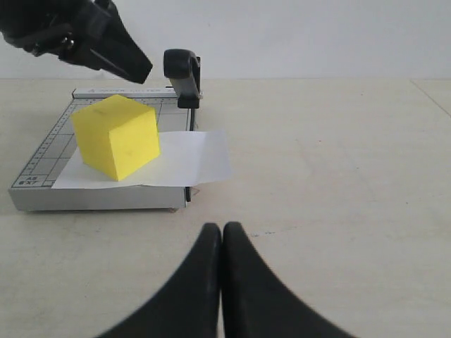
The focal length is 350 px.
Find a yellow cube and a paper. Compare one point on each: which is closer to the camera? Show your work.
Yellow cube: pixel (116, 130), depth ~ 33.7 cm
Paper: pixel (193, 158), depth ~ 39.7 cm
Depths: 33.7 < 39.7
Answer: yellow cube
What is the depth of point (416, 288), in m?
0.309
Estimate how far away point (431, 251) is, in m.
0.342
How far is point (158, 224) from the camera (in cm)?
36.7
